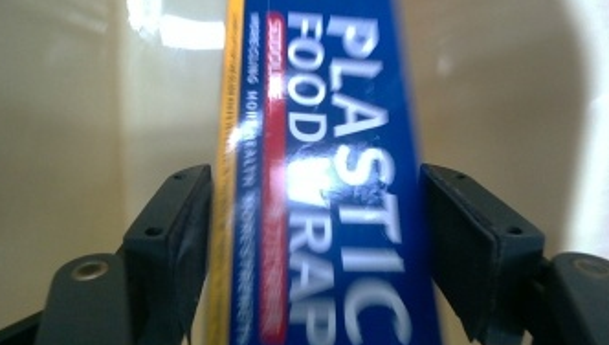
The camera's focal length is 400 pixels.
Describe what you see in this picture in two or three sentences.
A blue box printed with the words "PLASTIC FOOD WRAP" in white lies between two black gripper fingers. It has a red stripe and a yellow edge, and light glares off its glossy surface. The background is a blurry, shiny beige and white surface.
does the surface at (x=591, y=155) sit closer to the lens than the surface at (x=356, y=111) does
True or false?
false
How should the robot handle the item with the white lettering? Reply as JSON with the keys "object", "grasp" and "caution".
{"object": "plastic food wrap box", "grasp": "hold it by its two long sides", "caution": "grip gently so the box is not crushed, and watch for a sharp cutting edge"}
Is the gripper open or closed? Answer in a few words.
Open, with its fingers apart
